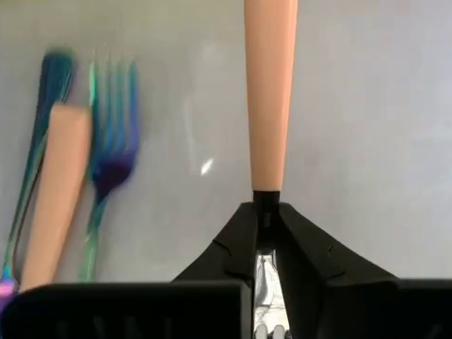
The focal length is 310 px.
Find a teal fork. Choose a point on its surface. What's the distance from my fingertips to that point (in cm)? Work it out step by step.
Where the fingertips would meet: at (271, 219), depth: about 10.9 cm
Teal fork: at (115, 144), depth: about 16.0 cm
Forward = object depth - fingertip depth = 16.0 - 10.9 = 5.1 cm
Right of the fingertips: about -7.6 cm
Down from the fingertips: about -3.0 cm
Straight-line distance = sqrt(forward^2 + right^2 + down^2) = sqrt(5.1^2 + (-7.6)^2 + (-3.0)^2) = 9.6 cm
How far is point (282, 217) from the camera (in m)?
0.09
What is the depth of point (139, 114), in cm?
16.5
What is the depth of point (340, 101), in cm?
16.7
